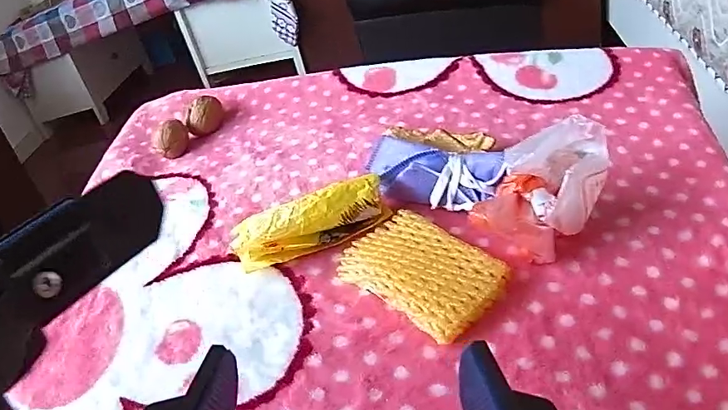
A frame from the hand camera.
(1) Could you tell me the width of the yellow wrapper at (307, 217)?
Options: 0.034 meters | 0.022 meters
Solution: 0.034 meters
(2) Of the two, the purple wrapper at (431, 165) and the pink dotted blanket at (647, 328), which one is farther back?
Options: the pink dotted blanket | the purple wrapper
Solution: the purple wrapper
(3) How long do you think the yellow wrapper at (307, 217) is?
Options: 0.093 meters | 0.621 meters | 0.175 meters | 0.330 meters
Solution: 0.093 meters
